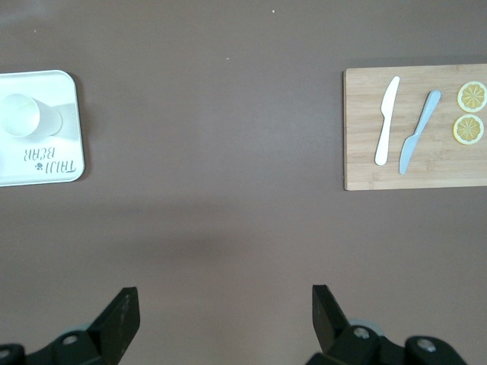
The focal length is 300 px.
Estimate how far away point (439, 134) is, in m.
0.58
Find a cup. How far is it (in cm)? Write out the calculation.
Pixel: (26, 117)
Edge pixels: (31, 97), (31, 134)
Apparent size = 134 - 97 = 37 px
Real size ~ 6.8 cm
Depth = focal length * real size / apparent size = 300 * 6.8 / 37 = 55.1 cm
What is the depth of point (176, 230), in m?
0.61
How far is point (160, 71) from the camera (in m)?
0.58
